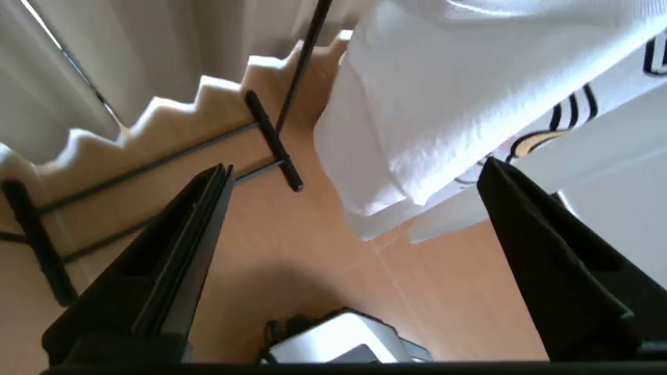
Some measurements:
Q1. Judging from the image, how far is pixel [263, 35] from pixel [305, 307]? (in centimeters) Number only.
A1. 88.3

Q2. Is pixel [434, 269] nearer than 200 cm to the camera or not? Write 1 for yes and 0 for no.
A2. 1

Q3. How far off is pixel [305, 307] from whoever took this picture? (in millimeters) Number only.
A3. 1133

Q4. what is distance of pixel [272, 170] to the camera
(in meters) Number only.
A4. 1.226

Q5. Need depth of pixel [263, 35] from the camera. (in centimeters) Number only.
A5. 104.9

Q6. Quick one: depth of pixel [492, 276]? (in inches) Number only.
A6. 53.6

